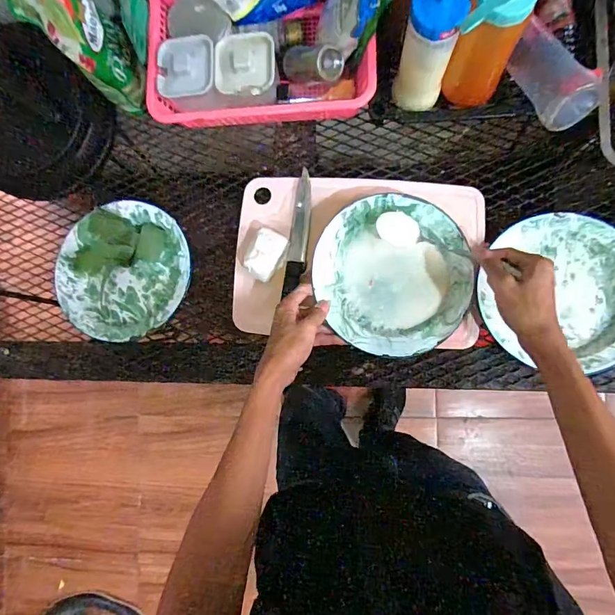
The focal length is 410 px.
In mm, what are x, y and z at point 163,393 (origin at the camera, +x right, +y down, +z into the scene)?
(-499, 298, 1422)

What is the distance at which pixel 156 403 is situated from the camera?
1.43m

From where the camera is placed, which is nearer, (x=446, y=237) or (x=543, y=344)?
(x=543, y=344)

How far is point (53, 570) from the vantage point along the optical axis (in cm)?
160.6

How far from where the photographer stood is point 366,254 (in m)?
0.57

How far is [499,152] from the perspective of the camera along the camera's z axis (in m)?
0.60

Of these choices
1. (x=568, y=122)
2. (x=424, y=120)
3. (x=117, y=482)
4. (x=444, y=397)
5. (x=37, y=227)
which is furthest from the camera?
(x=117, y=482)

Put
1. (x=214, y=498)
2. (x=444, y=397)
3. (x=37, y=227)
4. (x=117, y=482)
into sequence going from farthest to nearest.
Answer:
(x=117, y=482)
(x=444, y=397)
(x=37, y=227)
(x=214, y=498)

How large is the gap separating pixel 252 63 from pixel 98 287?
0.40 m

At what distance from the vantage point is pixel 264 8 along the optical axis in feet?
1.92

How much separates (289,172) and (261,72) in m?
0.14

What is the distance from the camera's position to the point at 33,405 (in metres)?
1.51

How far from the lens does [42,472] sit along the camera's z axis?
143.2cm

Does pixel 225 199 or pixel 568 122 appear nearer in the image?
pixel 568 122

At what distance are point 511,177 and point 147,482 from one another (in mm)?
1434

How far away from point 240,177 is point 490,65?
38.4 centimetres

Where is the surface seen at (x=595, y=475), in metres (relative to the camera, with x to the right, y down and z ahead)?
(0.246, 0.144, 0.350)

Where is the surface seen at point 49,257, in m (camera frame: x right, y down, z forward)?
(-0.418, -0.082, 0.664)

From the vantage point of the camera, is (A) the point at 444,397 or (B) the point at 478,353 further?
(A) the point at 444,397

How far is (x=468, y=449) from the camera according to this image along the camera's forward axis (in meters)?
1.27

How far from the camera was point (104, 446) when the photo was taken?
4.734 ft

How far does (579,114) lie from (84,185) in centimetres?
72.0

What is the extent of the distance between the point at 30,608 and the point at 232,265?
5.858 ft
